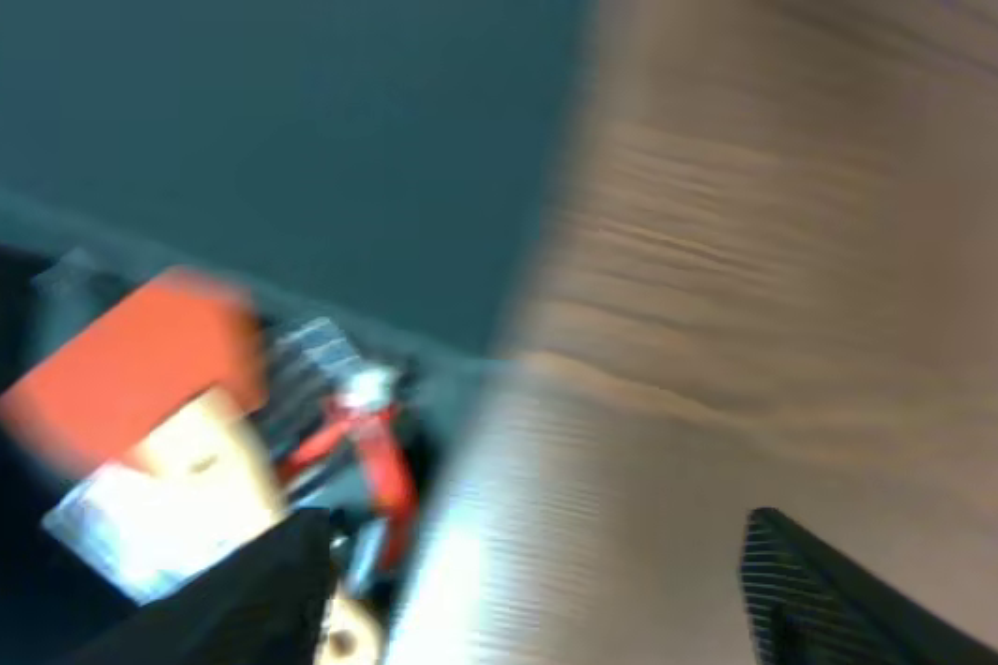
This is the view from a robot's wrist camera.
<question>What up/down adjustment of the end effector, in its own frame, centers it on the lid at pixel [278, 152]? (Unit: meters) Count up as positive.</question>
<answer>0.042</answer>
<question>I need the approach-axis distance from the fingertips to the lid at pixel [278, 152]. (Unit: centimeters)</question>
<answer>14.3</answer>
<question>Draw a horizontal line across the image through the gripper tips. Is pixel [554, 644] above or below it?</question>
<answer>below</answer>
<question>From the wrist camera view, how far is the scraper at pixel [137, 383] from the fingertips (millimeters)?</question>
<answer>219</answer>
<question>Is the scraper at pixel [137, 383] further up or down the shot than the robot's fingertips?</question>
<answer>up</answer>
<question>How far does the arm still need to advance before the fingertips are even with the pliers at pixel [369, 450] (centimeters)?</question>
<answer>14.9</answer>
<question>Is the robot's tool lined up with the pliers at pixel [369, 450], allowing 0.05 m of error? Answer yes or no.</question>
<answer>no</answer>
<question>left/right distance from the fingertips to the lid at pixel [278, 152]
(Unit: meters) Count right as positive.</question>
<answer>-0.089</answer>
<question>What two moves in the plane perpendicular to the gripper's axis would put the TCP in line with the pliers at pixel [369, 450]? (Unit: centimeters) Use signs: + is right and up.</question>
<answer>-7.3, -8.6</answer>
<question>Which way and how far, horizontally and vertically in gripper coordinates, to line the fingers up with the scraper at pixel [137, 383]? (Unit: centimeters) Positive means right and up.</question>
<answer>-16.1, -4.8</answer>
